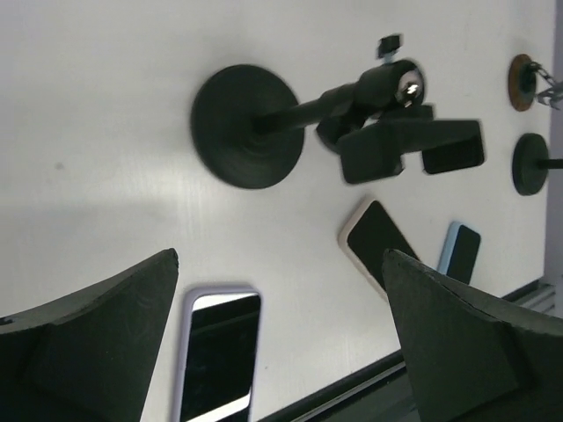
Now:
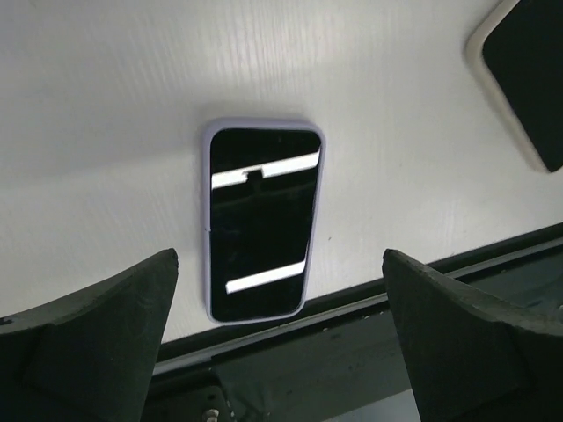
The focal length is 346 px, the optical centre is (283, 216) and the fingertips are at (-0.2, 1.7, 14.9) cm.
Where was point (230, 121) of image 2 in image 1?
[205, 289]
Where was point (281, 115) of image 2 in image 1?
[236, 284]
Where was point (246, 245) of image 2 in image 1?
[209, 379]
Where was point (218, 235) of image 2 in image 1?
[190, 372]
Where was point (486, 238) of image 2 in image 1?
[371, 358]
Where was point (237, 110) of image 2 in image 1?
[208, 281]
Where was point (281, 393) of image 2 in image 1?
out of view
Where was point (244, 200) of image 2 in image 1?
[211, 342]
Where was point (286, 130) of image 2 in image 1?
[240, 296]
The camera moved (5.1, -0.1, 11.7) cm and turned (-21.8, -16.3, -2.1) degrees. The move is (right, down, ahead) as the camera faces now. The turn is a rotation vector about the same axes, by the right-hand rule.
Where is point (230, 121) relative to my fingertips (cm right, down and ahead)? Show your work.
Match in image 1: (205, 289)
Lens distortion: small
Without the rotation = (205, 289) rotated by (21.8, 16.3, 2.1) degrees = (306, 154)
Disparity in x = 306 − 230 = 76 px
Pixels from centre = 306 − 283 = 23 px
Depth = (focal length × move right − pixels from centre × move ahead) ÷ disparity = (346 × 5.1 − 23 × 11.7) ÷ 76 = (1764.6 − 269.1) ÷ 76 = 1495.5 ÷ 76 = 19.7 cm
Right of the camera = (x − centre x) × depth ÷ focal length = (230 − 283) × 19.7 ÷ 346 = -3.0 cm
Down from the camera = (y − centre y) × depth ÷ focal length = (121 − 216) × 19.7 ÷ 346 = -5.4 cm
From the fingertips = (right, down, depth) − fingertips = (-3.0, -5.4, 19.7) − (-0.2, 1.7, 14.9) = (-2.8, -7.1, 4.8) cm
Is that point where the fingertips would close? no
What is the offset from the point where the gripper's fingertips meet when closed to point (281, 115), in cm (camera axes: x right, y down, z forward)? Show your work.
Match in image 1: (236, 284)
Lens distortion: small
Without the rotation = (236, 284) rotated by (21.8, 16.3, 2.1) degrees = (336, 150)
Disparity in x = 336 − 281 = 55 px
Pixels from centre = 336 − 283 = 53 px
Depth = (focal length × move right − pixels from centre × move ahead) ÷ disparity = (346 × 5.1 − 53 × 11.7) ÷ 55 = (1764.6 − 620.1) ÷ 55 = 1144.5 ÷ 55 = 20.8 cm
Right of the camera = (x − centre x) × depth ÷ focal length = (281 − 283) × 20.8 ÷ 346 = -0.1 cm
Down from the camera = (y − centre y) × depth ÷ focal length = (115 − 216) × 20.8 ÷ 346 = -6.1 cm
From the fingertips = (right, down, depth) − fingertips = (-0.1, -6.1, 20.8) − (-0.2, 1.7, 14.9) = (0.1, -7.8, 5.9) cm
Is that point where the fingertips would close? no
